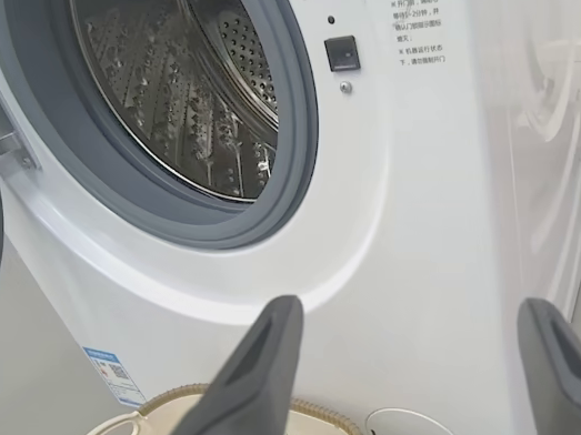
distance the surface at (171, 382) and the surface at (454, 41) 0.571 meters
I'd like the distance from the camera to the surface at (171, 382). 0.725 meters
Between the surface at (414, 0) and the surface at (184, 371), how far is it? 0.523 meters
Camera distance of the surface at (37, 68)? 0.588 meters
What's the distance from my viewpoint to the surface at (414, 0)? 0.320 meters
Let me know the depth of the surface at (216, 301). 0.603 meters
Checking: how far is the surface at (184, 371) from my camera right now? 0.687 meters
